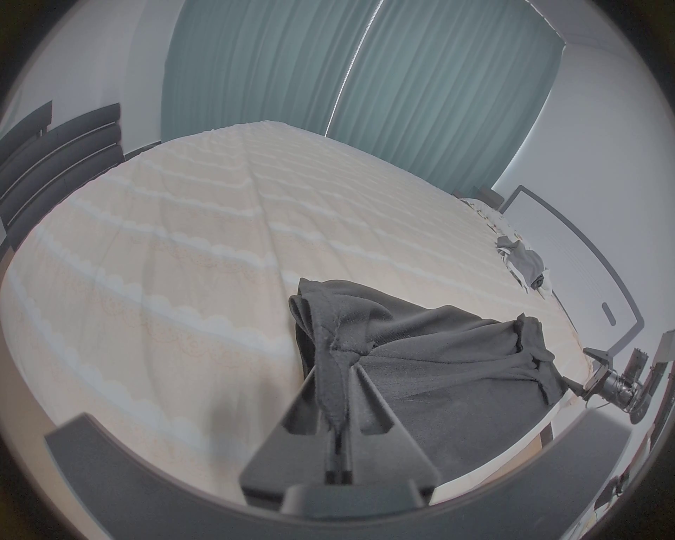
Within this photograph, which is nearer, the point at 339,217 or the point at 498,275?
the point at 339,217

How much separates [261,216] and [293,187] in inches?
4.98

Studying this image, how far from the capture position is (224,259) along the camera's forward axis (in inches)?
6.34

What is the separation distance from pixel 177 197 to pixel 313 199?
8.53 inches

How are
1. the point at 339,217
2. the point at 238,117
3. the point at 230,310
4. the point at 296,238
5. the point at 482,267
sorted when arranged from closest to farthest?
the point at 230,310 < the point at 296,238 < the point at 339,217 < the point at 482,267 < the point at 238,117

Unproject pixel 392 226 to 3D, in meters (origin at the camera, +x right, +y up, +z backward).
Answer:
(0.115, 0.088, -0.356)

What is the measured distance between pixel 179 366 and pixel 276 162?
0.437 meters

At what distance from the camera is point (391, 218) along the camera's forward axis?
383 millimetres

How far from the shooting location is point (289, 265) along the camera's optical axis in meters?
0.190

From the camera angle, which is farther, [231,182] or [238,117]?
[238,117]

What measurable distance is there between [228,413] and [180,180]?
32.0cm

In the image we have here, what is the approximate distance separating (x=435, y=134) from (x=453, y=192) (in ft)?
2.091

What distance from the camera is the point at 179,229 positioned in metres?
0.162

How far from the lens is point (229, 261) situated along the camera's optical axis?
16.2 cm

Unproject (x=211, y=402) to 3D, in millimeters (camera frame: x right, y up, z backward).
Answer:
(-79, -84, -86)

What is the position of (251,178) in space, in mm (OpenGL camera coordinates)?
(-150, 163, -285)

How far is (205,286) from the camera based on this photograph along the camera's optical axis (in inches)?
5.35

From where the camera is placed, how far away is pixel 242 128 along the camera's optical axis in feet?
1.874

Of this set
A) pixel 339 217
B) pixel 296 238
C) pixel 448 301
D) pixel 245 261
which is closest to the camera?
pixel 245 261

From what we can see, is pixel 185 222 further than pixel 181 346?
Yes

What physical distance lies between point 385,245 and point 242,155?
1.230ft

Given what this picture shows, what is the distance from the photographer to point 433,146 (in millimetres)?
1277

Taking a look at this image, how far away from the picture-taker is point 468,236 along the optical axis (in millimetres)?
576
